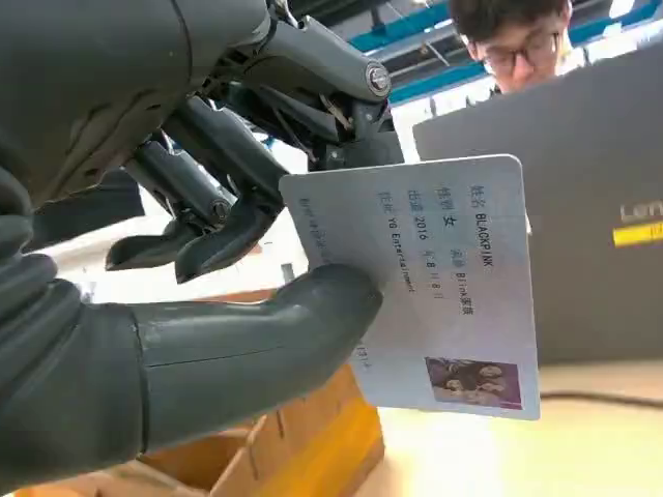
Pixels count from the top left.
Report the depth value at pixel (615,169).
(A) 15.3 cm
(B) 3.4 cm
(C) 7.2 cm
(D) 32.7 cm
D

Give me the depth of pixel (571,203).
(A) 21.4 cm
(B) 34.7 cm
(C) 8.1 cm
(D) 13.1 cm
B

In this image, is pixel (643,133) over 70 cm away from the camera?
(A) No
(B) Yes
A

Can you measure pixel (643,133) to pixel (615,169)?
3.1 cm.

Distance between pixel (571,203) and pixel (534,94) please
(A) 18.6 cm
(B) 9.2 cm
B

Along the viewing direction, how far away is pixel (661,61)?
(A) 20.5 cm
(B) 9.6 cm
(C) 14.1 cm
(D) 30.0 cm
D

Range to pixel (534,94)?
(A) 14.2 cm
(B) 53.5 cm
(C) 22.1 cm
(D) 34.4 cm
D

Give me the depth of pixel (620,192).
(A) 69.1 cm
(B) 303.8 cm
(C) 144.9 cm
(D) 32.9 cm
D

